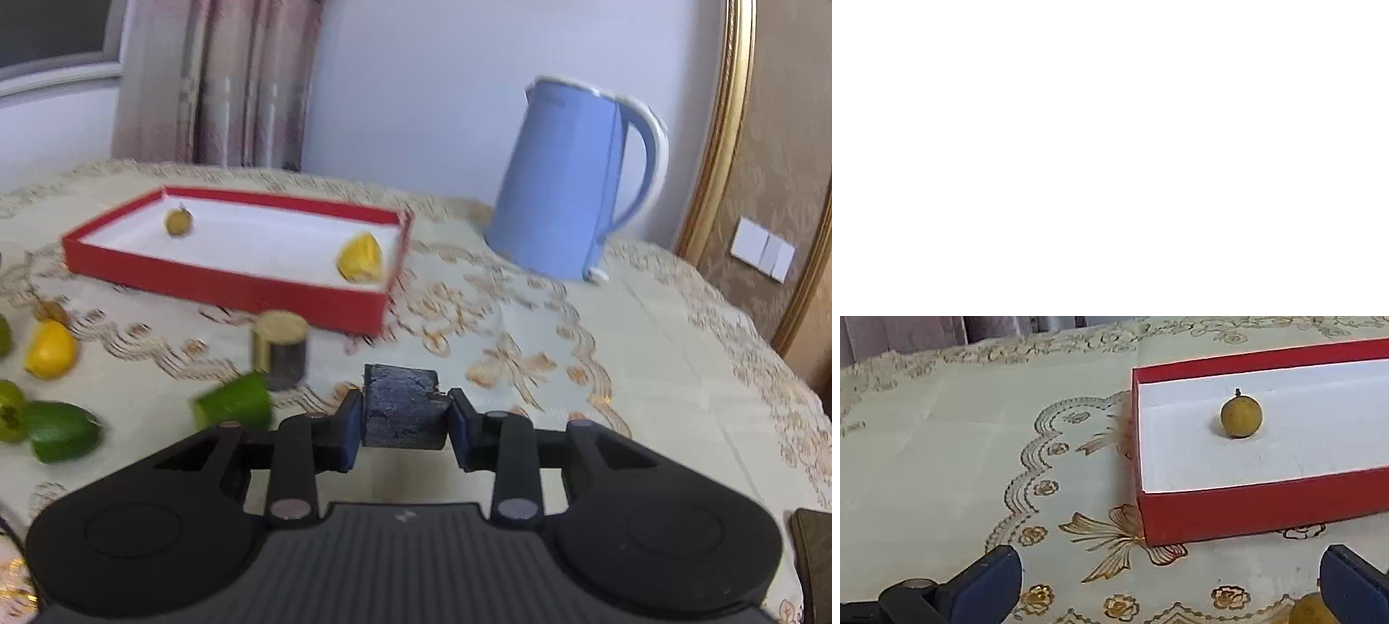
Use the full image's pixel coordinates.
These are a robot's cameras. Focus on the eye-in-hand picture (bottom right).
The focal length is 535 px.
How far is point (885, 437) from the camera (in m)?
0.44
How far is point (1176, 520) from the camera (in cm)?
27.5
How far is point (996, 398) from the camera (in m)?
0.49
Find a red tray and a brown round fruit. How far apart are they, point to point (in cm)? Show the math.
Red tray: pixel (1354, 496), depth ≈ 27.7 cm
Brown round fruit: pixel (1240, 415), depth ≈ 36.7 cm
Gap across the image ≈ 6.9 cm
Depth gap = 36.7 − 27.7 = 9.0 cm
Total distance = √(gap across the image² + depth gap²) = √(6.9² + 9.0²) = 11.3 cm
